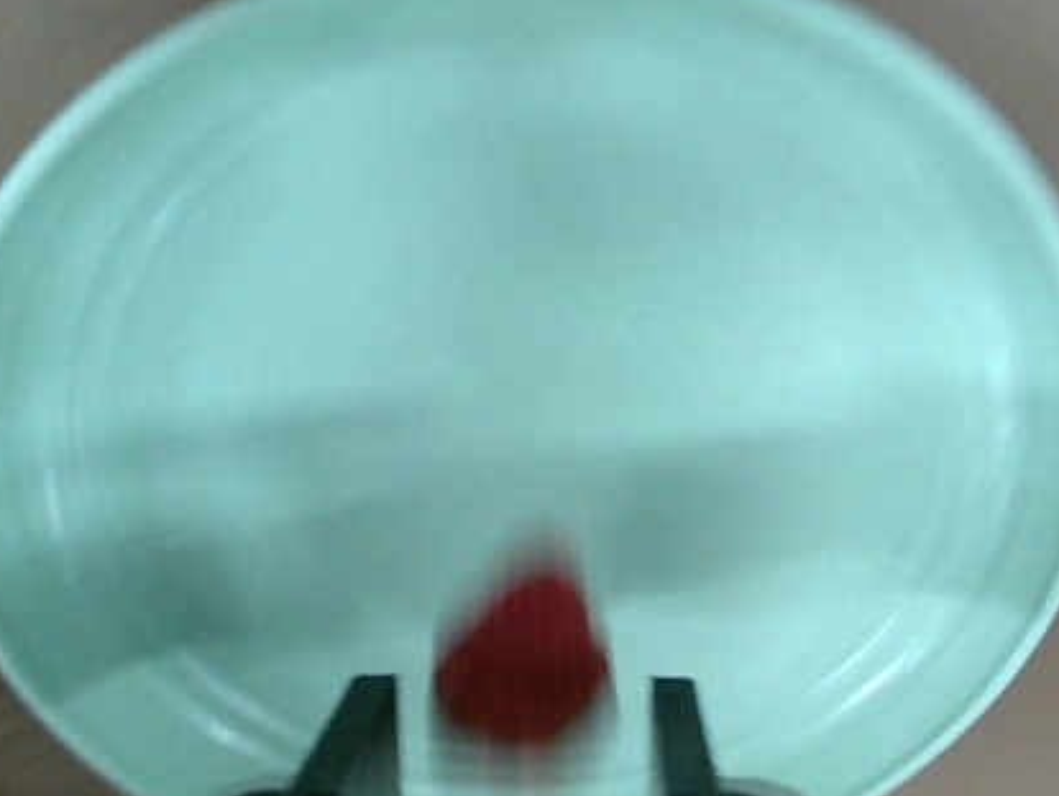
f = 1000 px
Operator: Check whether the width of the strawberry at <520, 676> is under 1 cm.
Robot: no
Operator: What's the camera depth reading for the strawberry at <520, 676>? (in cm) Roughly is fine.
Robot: 17 cm
